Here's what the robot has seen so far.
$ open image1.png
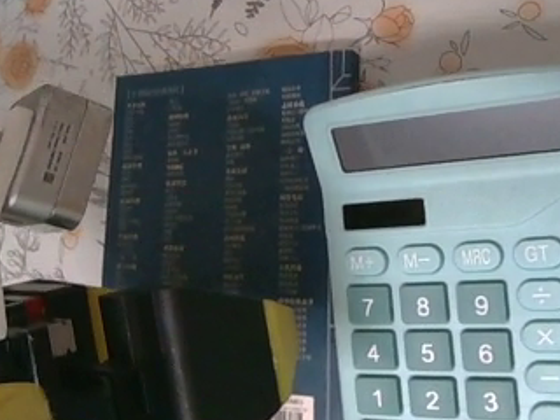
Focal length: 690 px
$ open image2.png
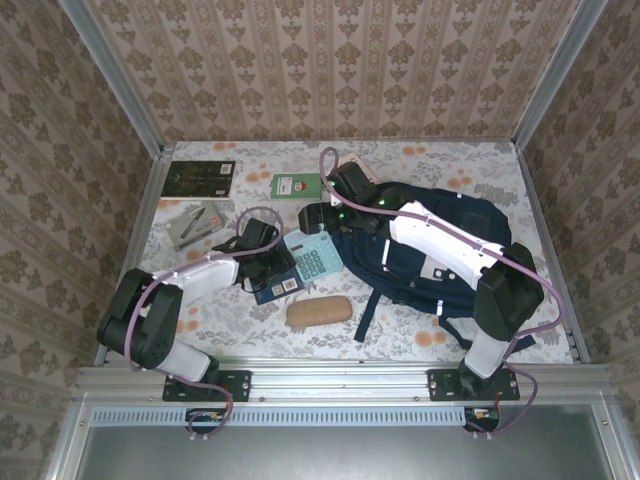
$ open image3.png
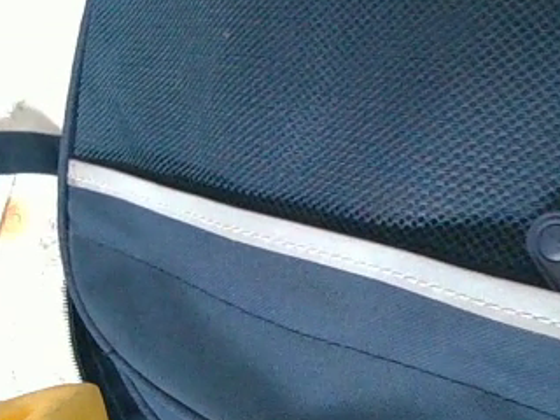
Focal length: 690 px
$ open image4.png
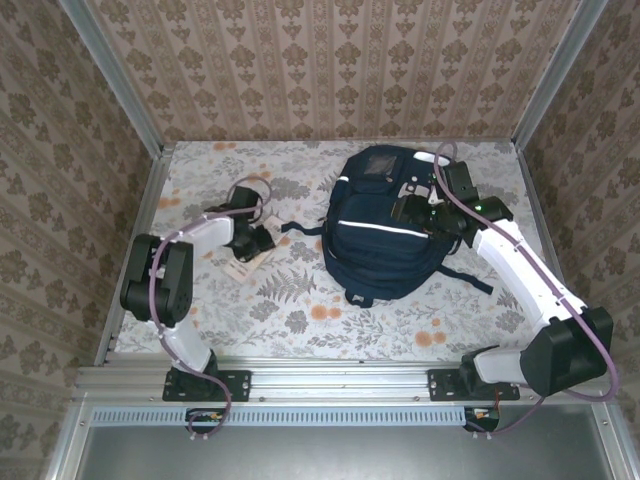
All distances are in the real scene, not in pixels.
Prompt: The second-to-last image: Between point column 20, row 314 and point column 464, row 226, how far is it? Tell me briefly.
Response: Roughly 33.2 cm.

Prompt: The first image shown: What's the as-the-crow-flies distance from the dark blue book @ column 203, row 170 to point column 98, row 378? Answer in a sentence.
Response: I'd say 13.3 cm.

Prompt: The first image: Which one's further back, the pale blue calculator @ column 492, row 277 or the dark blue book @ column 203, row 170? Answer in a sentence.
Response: The dark blue book is the more distant one.

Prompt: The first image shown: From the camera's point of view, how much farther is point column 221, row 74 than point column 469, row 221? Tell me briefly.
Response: 7.6 cm more distance.

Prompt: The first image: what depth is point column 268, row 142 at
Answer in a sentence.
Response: That's 29.7 cm.

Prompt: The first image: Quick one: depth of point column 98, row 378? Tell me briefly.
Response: Close to 19.9 cm.

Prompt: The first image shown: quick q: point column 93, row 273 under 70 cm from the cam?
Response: Yep.

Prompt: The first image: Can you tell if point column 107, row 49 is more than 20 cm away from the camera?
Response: Yep.

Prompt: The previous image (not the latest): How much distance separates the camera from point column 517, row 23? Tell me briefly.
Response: Maybe 14.6 cm.

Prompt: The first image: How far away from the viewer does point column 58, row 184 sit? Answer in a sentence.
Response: I'd estimate 22.0 cm.

